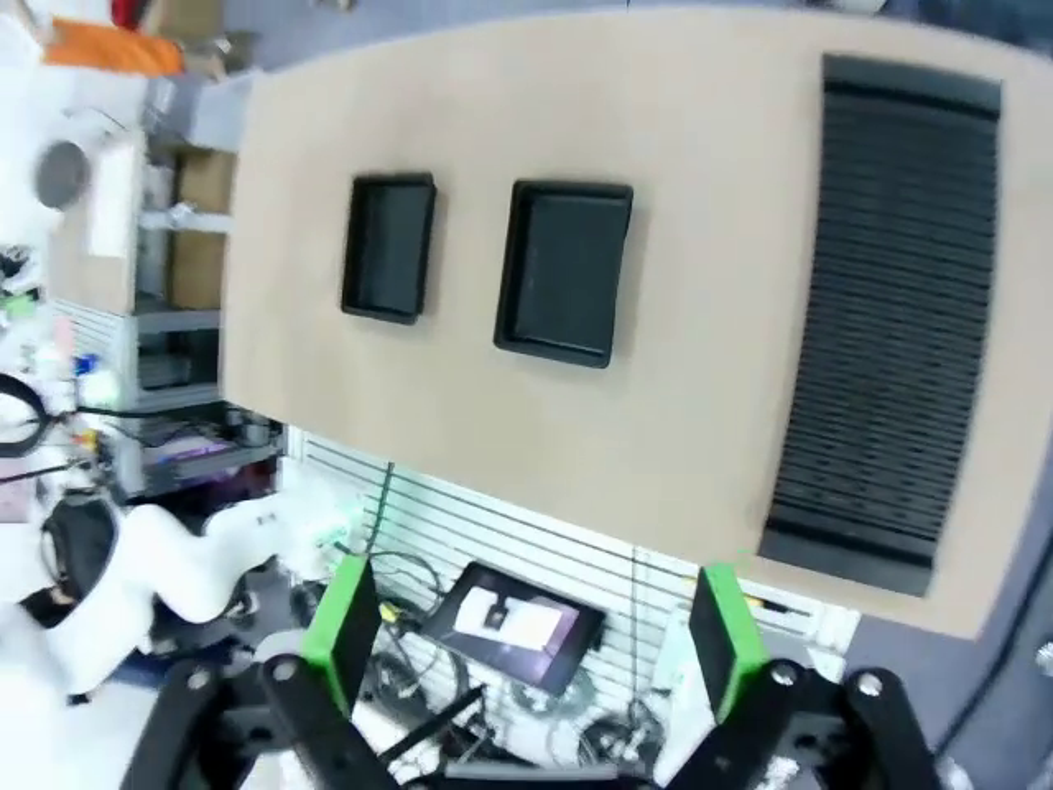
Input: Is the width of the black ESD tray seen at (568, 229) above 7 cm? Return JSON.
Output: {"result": true}
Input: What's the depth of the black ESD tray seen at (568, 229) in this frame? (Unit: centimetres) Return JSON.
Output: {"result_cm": 62.2}
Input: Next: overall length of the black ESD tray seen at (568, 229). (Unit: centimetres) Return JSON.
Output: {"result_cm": 18.9}
